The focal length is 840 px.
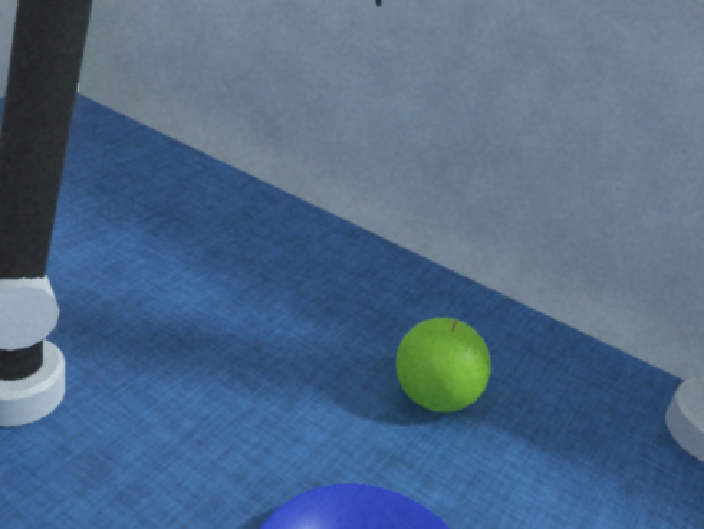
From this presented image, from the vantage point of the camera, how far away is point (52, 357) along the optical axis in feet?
2.193

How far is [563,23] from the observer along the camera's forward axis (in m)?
0.815

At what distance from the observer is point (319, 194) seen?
107.2 centimetres

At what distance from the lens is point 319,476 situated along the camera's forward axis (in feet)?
2.162

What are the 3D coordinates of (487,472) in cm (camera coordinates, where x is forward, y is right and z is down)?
(69.2, 11.1, 16.8)

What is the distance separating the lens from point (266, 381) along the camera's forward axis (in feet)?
2.418

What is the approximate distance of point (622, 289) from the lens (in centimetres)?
89.8

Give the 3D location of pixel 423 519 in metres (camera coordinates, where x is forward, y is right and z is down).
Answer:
(0.618, 0.052, 0.184)

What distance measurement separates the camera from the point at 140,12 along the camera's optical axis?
1.112 m

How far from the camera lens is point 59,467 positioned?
62.6 centimetres

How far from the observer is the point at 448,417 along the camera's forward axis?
2.418 feet

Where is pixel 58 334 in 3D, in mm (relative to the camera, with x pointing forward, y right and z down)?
(743, -258, 61)
